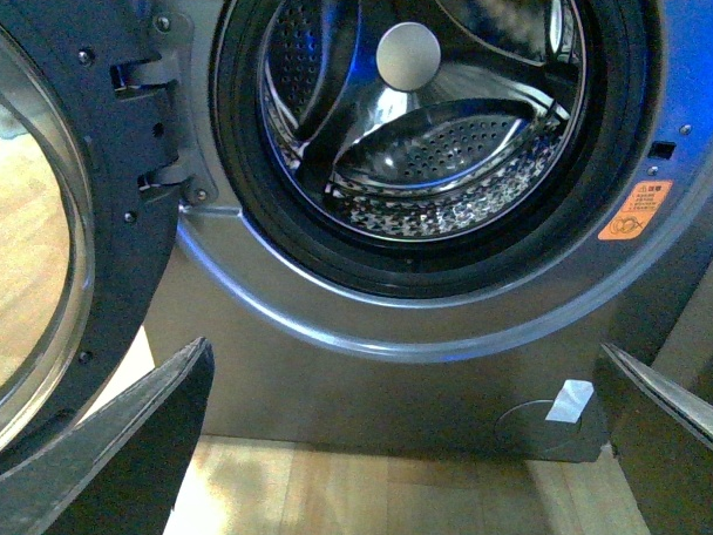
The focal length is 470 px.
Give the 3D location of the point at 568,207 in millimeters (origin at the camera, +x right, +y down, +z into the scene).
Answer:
(207, -59, 457)

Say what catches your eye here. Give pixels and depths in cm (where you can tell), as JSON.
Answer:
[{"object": "open door", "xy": [52, 251]}, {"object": "drum", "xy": [436, 158], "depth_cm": 87.4}]

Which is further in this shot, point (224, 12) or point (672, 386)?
point (224, 12)

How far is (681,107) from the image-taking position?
380 mm

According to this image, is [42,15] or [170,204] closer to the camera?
[42,15]

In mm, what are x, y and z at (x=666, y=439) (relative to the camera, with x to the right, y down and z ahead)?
(53, 29, 79)

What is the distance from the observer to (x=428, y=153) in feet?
2.85

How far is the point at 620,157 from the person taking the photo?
416 millimetres

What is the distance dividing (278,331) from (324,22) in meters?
0.50

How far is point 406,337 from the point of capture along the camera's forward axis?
1.787ft

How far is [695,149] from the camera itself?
0.40m

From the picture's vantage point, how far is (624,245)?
45.8 centimetres

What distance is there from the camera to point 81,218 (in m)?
0.32

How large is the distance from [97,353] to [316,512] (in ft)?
1.22

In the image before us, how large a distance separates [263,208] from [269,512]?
15.87 inches

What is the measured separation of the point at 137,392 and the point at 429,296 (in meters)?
0.46

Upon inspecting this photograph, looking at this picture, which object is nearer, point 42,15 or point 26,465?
point 26,465

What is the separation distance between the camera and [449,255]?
54.1 cm
